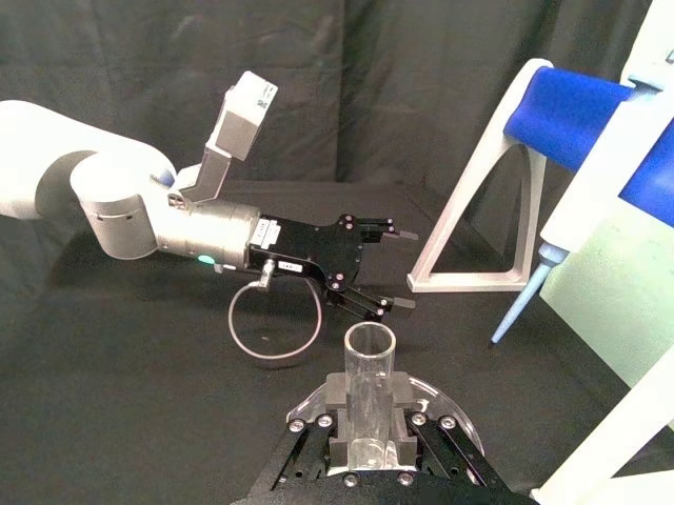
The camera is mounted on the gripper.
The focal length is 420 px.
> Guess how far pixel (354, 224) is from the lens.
38.9cm
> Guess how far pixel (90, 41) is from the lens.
63.2cm
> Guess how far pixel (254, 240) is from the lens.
35.9cm
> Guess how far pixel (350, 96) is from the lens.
74.4cm
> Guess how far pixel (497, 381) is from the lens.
41.3cm
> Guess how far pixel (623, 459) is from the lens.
25.2cm
